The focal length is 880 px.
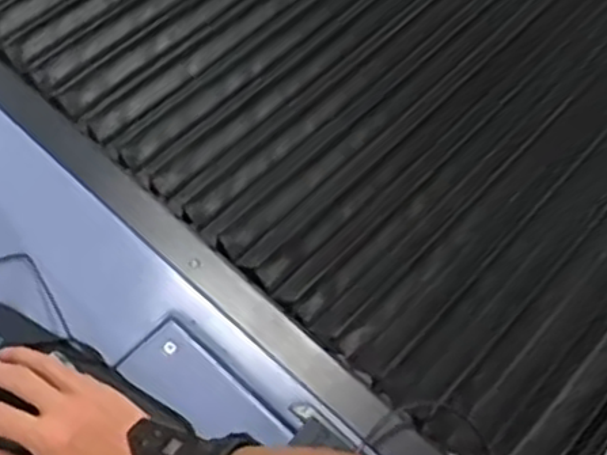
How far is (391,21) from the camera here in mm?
964

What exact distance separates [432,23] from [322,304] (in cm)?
39.5

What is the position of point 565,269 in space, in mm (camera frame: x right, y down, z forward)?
(226, 36, 792)

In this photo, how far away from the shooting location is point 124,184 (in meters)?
0.759

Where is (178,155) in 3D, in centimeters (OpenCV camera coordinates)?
(-11.4, -6.6, 79.2)

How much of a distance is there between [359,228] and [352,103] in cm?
14.8

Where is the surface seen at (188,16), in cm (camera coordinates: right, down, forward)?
(-12.1, -22.1, 91.0)

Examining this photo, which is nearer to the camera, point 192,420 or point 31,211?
point 192,420

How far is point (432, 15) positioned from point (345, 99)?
0.603 feet

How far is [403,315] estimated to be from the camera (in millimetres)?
736

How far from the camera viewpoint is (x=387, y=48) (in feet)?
3.051

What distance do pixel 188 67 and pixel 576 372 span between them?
1.503ft

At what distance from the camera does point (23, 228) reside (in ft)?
2.377

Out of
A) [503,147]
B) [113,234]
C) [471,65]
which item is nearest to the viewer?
[113,234]

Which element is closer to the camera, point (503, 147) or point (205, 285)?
point (205, 285)

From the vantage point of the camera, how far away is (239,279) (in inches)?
28.64

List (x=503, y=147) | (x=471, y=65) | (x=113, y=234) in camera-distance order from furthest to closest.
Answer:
(x=471, y=65)
(x=503, y=147)
(x=113, y=234)

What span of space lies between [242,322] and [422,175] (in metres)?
0.230

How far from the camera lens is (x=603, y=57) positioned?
36.02 inches

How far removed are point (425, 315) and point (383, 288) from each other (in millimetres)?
40

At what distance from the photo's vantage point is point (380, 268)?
75.6 cm

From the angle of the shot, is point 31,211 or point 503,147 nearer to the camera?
point 31,211

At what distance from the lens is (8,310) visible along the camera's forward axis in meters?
0.683
